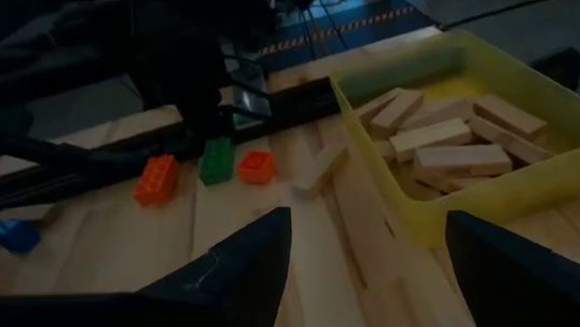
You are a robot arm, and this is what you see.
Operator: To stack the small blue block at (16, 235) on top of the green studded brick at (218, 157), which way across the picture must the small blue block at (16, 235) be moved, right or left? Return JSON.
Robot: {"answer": "right"}
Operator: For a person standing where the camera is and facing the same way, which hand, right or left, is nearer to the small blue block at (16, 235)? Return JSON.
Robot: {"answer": "left"}
